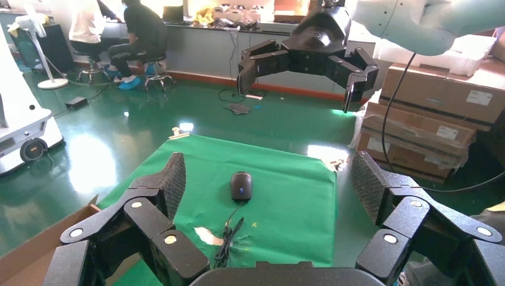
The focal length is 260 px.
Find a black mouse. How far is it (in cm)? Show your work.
Pixel: (241, 186)
Opposite edges: (241, 171), (241, 202)
Apparent size = 202 - 171 = 31 px
Actual size ≈ 8.2 cm
Depth = focal length × actual size / apparent size = 260 × 8.2 / 31 = 68.8 cm
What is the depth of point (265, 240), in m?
0.590
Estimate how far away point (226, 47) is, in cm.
329.8
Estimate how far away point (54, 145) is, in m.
2.142
